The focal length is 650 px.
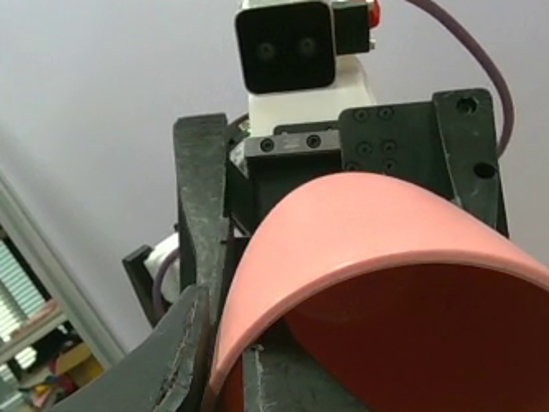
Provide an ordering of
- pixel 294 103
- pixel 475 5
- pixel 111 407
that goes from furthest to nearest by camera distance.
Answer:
pixel 475 5, pixel 294 103, pixel 111 407

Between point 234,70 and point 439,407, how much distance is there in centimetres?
66.4

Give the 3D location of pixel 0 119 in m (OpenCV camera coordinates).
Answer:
(-0.347, -0.110, 0.813)

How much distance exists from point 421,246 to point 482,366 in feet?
0.21

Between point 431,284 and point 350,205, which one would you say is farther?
point 431,284

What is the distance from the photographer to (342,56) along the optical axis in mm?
300

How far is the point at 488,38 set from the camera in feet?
2.50

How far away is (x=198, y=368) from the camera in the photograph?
3.88 inches

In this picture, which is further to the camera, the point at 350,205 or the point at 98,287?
the point at 98,287

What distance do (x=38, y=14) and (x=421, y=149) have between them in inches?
26.12

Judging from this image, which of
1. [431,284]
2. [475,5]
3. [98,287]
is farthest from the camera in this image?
[98,287]

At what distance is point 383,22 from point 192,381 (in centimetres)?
73.3

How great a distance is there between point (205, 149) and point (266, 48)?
0.189ft

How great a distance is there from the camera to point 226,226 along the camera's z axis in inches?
9.09

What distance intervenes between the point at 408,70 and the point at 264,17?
52.6 centimetres

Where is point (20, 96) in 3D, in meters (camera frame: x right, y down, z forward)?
(-0.319, -0.137, 0.806)

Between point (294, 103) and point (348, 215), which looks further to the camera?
point (294, 103)

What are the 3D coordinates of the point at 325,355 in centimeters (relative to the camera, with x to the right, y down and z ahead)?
(1.4, 4.2, 18.3)

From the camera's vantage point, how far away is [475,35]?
0.76 meters

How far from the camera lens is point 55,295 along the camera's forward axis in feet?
2.67

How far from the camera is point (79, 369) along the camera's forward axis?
2269mm

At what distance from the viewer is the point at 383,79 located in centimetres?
77.9

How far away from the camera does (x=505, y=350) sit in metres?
0.15
